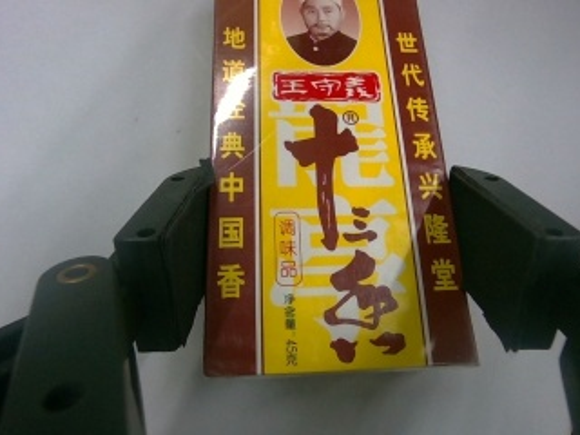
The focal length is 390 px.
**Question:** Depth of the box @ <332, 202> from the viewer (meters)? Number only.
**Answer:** 0.09

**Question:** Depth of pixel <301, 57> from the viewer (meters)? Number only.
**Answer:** 0.10

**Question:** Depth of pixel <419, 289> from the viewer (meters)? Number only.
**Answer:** 0.08

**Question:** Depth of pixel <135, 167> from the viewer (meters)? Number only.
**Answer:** 0.12

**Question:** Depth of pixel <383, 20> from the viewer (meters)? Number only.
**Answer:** 0.10

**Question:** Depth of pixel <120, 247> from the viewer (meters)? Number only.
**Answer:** 0.06

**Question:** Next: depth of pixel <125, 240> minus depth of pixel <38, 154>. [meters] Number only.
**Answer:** -0.05

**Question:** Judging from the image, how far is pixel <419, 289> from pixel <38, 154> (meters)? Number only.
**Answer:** 0.11

